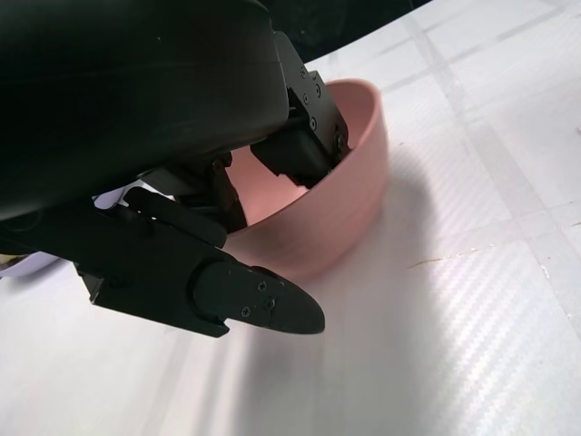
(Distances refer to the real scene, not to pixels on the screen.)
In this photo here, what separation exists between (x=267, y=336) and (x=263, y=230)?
0.060 meters

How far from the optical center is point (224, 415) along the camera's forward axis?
0.152 meters

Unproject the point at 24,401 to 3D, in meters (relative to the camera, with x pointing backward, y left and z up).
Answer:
(-0.239, 0.182, -0.123)

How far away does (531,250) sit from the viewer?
13.6 cm

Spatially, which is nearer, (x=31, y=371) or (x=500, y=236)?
(x=500, y=236)

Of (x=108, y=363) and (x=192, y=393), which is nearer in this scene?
(x=192, y=393)

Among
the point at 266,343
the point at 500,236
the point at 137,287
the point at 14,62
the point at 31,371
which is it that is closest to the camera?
the point at 14,62

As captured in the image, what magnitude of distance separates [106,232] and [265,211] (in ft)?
0.516

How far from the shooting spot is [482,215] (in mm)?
159

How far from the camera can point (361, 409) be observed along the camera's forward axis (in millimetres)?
126

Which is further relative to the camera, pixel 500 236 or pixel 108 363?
pixel 108 363

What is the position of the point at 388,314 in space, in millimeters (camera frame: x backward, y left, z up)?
(-147, -38, -40)

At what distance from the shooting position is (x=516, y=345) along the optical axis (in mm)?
115

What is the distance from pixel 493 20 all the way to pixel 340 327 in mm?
289

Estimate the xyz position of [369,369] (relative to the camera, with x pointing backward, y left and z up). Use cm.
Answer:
(-13.5, -2.8, -5.7)

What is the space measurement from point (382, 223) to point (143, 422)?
15.3cm

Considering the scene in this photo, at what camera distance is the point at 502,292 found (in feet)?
0.426

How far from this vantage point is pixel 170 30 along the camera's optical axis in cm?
6.3

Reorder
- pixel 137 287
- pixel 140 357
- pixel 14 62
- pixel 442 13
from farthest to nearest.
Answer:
pixel 442 13
pixel 140 357
pixel 137 287
pixel 14 62

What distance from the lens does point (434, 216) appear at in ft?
0.566

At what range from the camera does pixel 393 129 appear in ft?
0.816

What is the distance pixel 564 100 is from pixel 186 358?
0.240m

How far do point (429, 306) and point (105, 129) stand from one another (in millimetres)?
128
